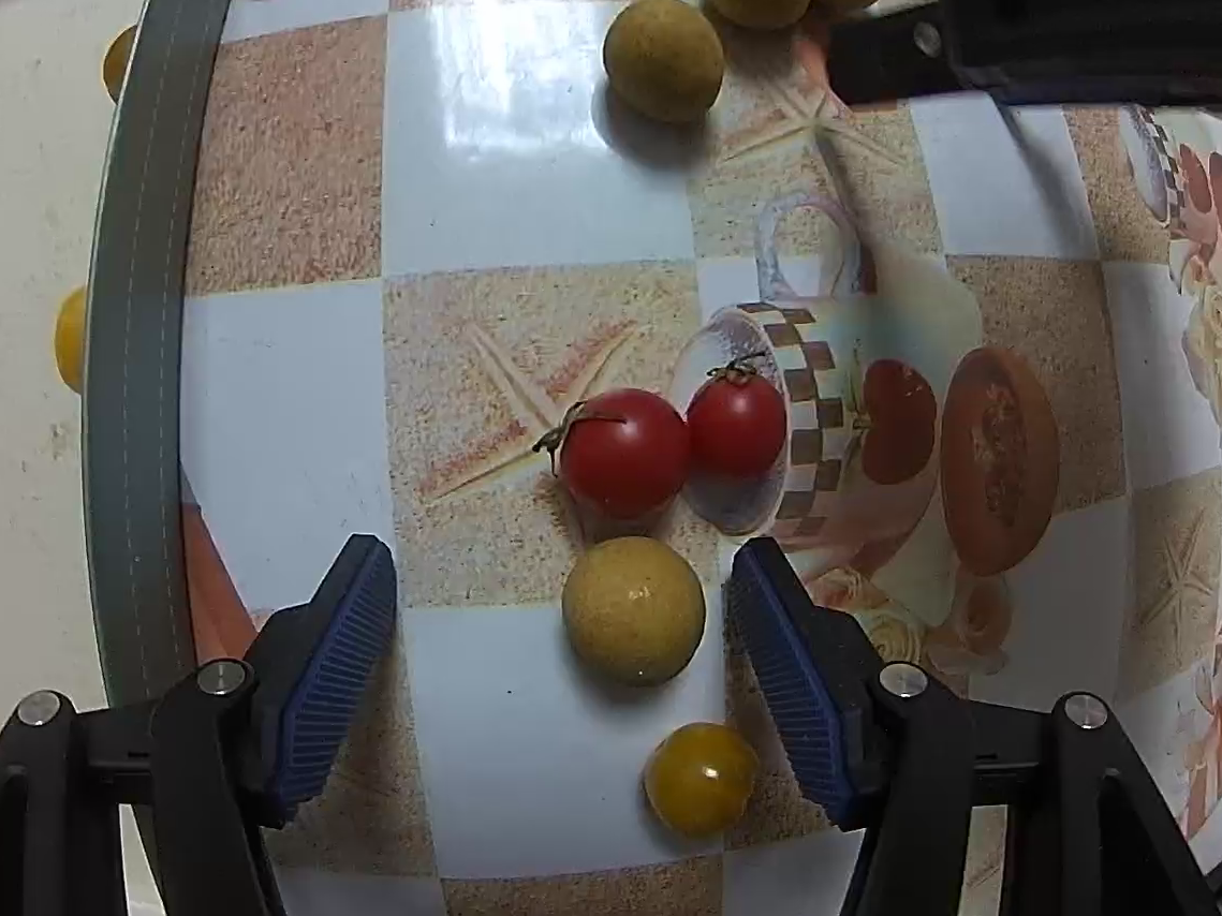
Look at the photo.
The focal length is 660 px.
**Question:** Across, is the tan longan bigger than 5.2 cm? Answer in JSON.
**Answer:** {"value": false}

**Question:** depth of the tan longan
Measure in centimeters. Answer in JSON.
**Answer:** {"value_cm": 10.5}

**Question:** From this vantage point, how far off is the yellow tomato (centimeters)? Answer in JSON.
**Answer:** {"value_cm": 10.5}

